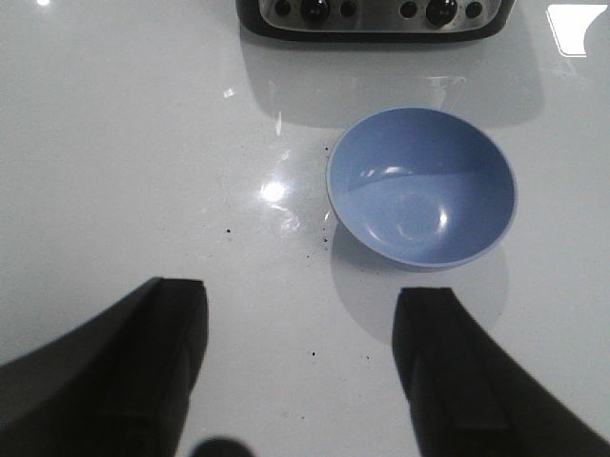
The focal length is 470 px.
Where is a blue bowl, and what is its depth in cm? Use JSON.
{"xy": [420, 185], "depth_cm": 39.4}
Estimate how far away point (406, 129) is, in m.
0.38
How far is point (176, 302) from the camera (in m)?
0.10
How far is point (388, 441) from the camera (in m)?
0.30
